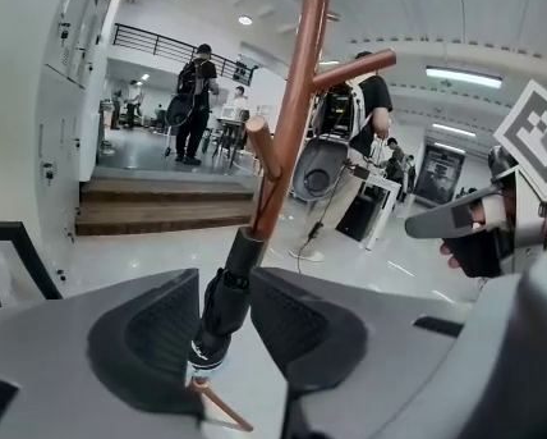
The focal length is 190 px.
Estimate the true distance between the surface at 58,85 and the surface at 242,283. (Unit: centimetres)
83.0 centimetres
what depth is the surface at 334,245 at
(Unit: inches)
83.1 inches
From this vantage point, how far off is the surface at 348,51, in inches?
101.7 inches
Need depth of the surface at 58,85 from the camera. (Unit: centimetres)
27.8 centimetres
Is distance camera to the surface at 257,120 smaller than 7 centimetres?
Nope
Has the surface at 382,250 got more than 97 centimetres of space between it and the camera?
Yep
